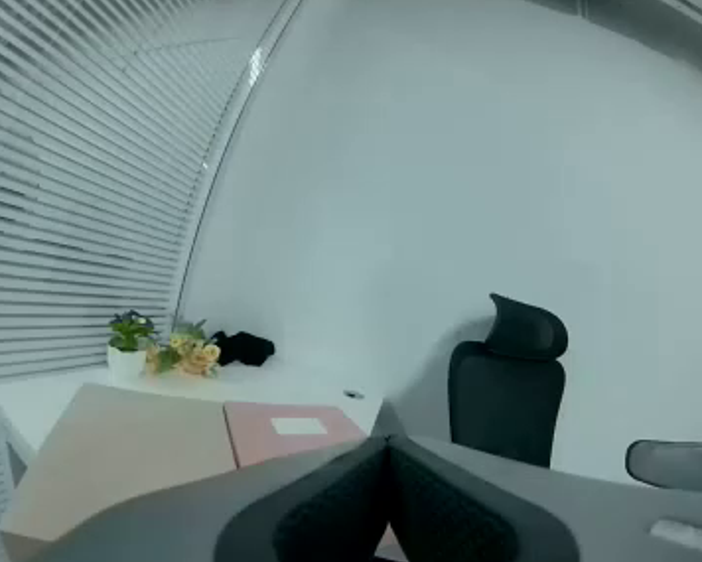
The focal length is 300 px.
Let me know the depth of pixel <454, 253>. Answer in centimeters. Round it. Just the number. 97
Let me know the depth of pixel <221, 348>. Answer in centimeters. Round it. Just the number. 93
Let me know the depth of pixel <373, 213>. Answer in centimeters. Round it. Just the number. 104
